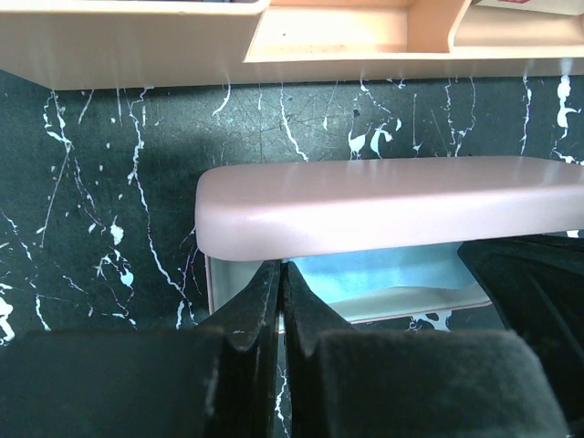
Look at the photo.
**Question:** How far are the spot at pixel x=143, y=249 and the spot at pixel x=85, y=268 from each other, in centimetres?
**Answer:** 2.8cm.

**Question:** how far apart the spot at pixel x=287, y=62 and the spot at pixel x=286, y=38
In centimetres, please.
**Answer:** 3.1cm.

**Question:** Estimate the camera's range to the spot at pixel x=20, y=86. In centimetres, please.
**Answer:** 14.8cm.

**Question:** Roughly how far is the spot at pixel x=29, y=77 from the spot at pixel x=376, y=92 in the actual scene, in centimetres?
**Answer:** 14.7cm.

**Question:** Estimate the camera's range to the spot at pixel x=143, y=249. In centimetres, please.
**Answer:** 17.0cm.

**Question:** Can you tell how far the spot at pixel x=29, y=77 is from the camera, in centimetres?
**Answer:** 12.6cm.

